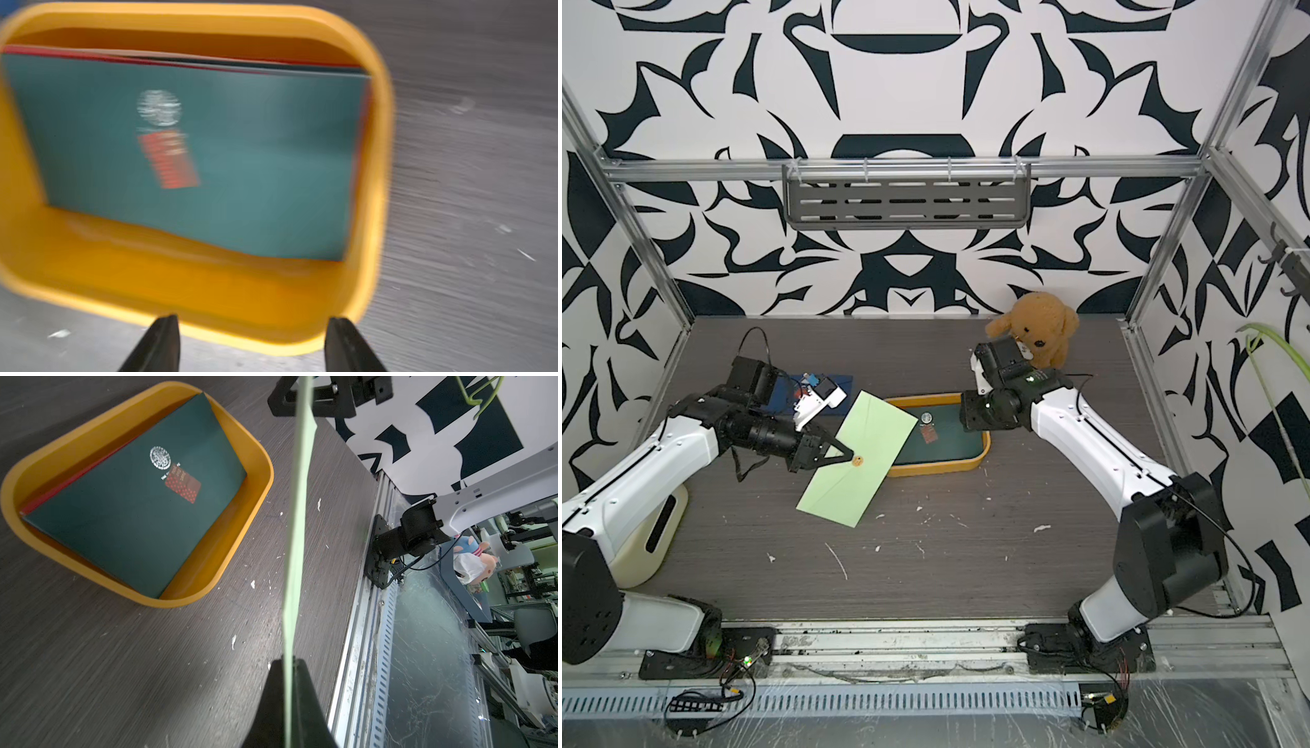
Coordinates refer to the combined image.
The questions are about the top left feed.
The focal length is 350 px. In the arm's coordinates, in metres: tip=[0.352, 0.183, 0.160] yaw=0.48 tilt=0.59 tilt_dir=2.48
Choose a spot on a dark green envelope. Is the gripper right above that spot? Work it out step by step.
Dark green envelope: at (209, 155)
Spot straight below the gripper: (314, 244)
Gap right in the picture ~ -0.056 m
Gap up in the picture ~ 0.047 m
Picture right, in the arm's axes = (cos(yaw), sin(yaw)) = (cos(0.48), sin(0.48)) = (0.887, 0.462)
Picture up, in the arm's axes = (-sin(yaw), cos(yaw)) = (-0.462, 0.887)
Move = gap right * picture right + gap up * picture up = -0.056 * (0.887, 0.462) + 0.047 * (-0.462, 0.887) = (-0.071, 0.016) m
New position = tip + move = (0.352, 0.183) + (-0.071, 0.016) = (0.281, 0.199) m
Distance to move = sqrt((-0.071)**2 + 0.016**2) = 0.073 m
Lined up (within 0.02 m)? 0.073 >= 0.02, so no
